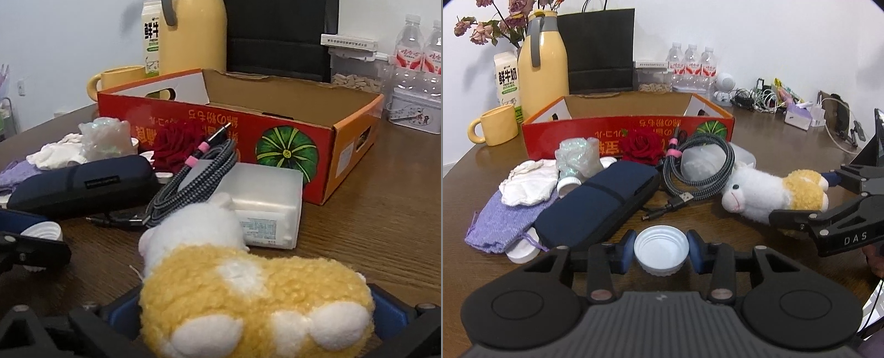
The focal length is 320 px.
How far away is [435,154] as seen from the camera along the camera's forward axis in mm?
395

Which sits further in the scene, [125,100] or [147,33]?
[147,33]

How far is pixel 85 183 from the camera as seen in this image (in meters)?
0.248

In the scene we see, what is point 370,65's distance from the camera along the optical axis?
51.3cm

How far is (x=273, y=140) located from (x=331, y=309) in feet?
0.643

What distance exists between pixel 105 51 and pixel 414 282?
115.3cm

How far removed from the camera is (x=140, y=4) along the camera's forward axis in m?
0.889

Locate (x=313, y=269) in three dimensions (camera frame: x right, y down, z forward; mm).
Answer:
(33, 32, 106)

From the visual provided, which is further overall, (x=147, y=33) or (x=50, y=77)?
(x=50, y=77)

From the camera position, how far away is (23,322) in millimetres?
71

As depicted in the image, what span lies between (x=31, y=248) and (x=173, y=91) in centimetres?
40.7

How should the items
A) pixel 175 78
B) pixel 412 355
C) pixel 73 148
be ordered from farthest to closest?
pixel 175 78
pixel 73 148
pixel 412 355

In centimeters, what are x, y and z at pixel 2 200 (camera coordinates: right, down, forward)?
(-23.3, 1.5, 28.0)

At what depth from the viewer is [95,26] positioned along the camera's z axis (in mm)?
1021

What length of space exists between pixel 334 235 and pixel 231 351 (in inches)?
6.56

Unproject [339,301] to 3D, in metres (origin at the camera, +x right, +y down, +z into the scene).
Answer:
(0.038, 0.039, 0.093)

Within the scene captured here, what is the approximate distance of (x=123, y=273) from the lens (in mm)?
199

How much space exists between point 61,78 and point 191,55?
37.67 inches

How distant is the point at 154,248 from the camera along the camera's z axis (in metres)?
0.136

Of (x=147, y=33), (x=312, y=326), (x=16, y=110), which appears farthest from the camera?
(x=16, y=110)

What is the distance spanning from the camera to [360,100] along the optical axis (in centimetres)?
41.8

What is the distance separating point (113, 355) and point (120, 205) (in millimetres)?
214

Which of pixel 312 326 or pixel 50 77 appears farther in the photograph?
pixel 50 77
